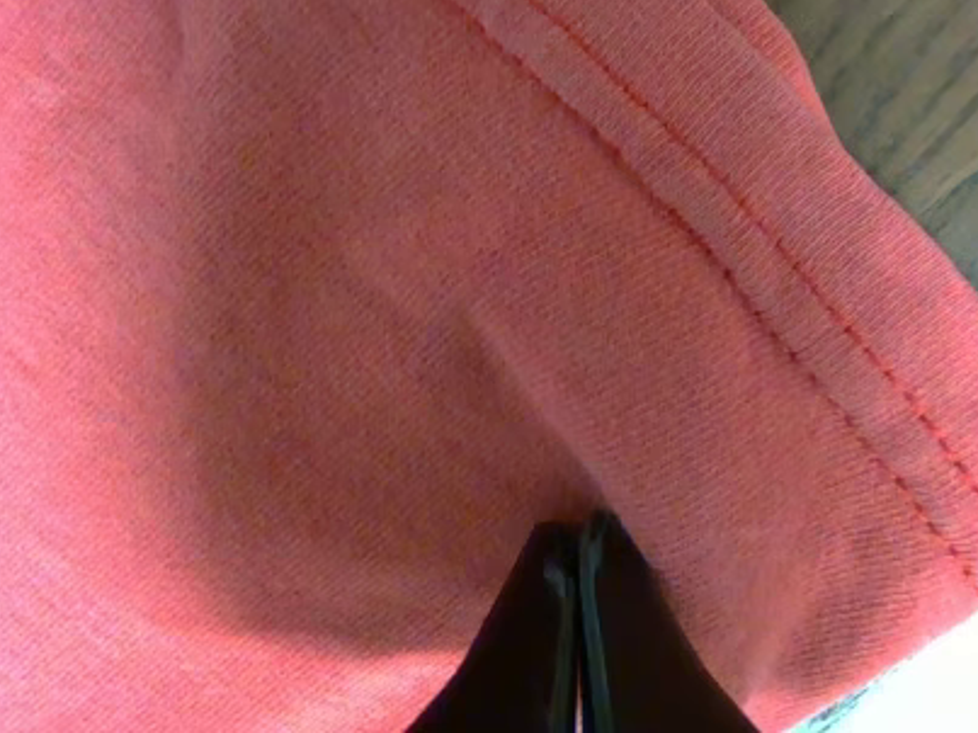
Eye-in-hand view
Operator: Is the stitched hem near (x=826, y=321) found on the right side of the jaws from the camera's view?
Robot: yes
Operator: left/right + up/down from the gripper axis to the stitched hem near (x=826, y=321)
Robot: It's 2.8 cm right and 3.2 cm up.
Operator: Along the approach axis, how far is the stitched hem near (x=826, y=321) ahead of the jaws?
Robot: Around 0.6 cm forward.
